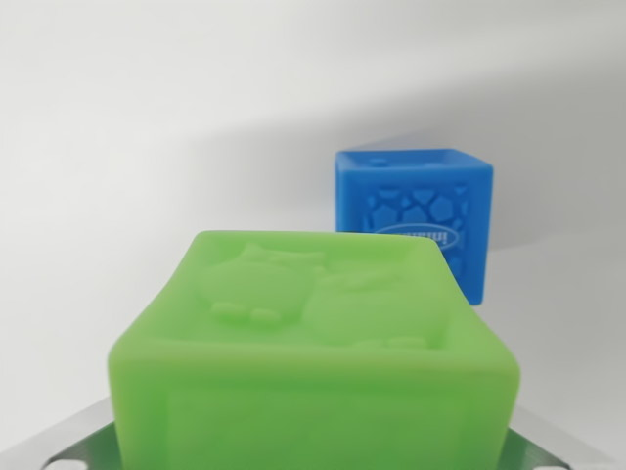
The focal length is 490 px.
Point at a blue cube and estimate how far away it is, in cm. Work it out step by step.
Location: (416, 193)
Edges: (337, 217), (488, 228)
Apparent size = sqrt((488 - 337)^2 + (228 - 217)^2) = 151 px
Actual size ≈ 5.4 cm
Distance = focal length * actual size / apparent size = 490 * 5.4 / 151 = 17.5 cm
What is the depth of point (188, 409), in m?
0.07
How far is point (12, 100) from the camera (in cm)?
21.3
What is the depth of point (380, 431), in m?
0.07
